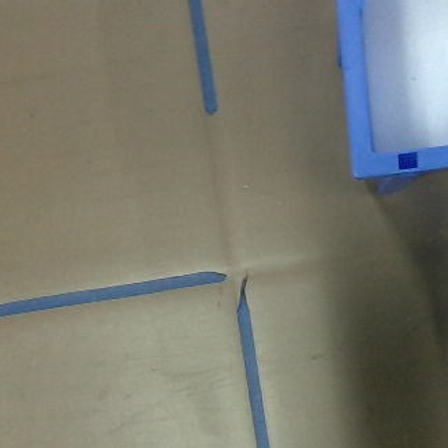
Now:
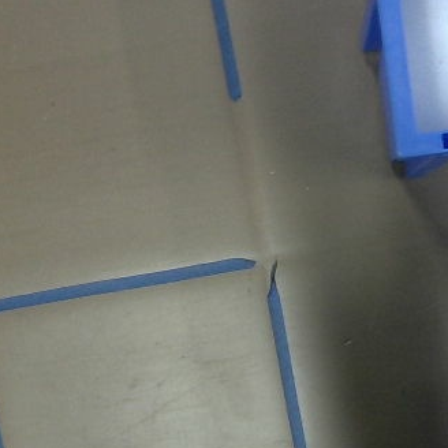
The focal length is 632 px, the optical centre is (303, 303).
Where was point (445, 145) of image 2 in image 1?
[401, 166]
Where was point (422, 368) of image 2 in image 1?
[392, 386]
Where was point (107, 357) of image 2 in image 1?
[77, 367]
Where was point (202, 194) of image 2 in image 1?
[174, 207]
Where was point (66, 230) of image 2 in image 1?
[39, 240]
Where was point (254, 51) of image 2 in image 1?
[228, 65]
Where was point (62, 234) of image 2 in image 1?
[35, 244]
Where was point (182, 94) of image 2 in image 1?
[156, 108]
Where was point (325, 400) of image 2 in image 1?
[294, 417]
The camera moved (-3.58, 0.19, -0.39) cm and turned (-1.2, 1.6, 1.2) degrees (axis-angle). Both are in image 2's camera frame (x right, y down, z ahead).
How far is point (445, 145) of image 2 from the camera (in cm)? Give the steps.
Same point in image 1: (401, 166)
Lens distortion: small
Without the rotation = (401, 166) rotated by (1.2, -1.6, -1.2) degrees = (380, 151)
Parallax in x = 380 - 445 = -65 px
Pixels from centre = 380 - 303 = 77 px
Depth = (focal length * move right - pixels from centre * move ahead) / parallax = (632 * (-3.58) - 77 * (-0.39)) / (-65) = (-2262.56 - (-30.03)) / (-65) = -2232.53 / (-65) = 34.3 cm
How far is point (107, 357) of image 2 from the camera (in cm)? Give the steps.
Same point in image 1: (77, 367)
Lens distortion: small
Without the rotation = (77, 367) rotated by (1.2, -1.6, -1.2) degrees = (59, 359)
Parallax in x = 59 - 107 = -48 px
Pixels from centre = 59 - 303 = -244 px
Depth = (focal length * move right - pixels from centre * move ahead) / parallax = (632 * (-3.58) - (-244) * (-0.39)) / (-48) = (-2262.56 - 95.16) / (-48) = -2357.72 / (-48) = 49.1 cm
